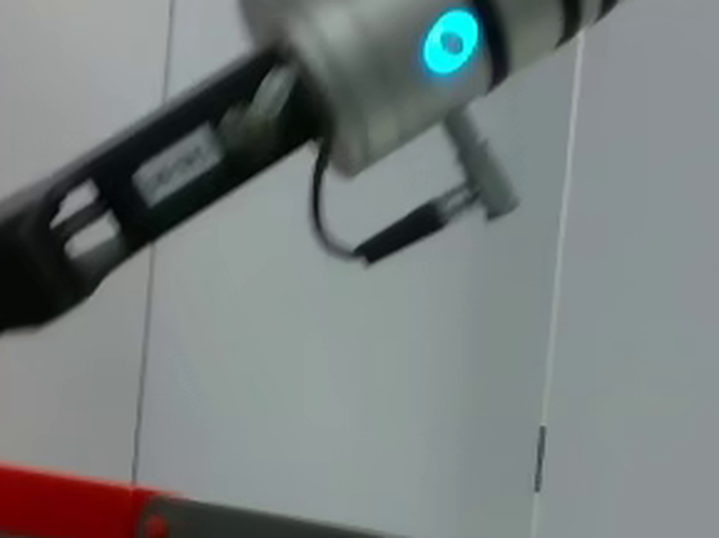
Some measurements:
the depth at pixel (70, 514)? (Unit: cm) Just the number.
52.4
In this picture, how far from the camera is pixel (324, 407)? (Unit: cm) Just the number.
79.7
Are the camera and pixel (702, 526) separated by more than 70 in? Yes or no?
no
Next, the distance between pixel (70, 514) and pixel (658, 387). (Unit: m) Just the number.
0.525
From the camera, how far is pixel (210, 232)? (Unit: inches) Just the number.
28.1
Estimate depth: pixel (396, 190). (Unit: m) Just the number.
0.844
